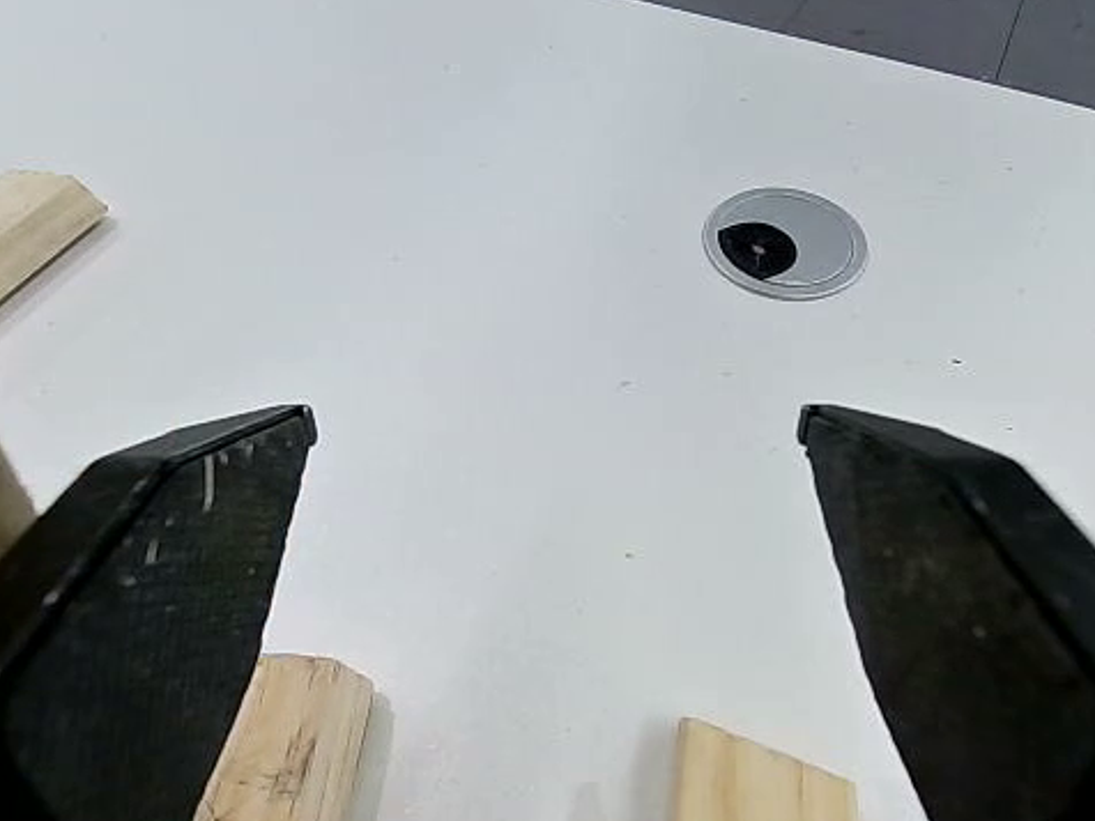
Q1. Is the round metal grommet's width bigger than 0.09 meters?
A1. no

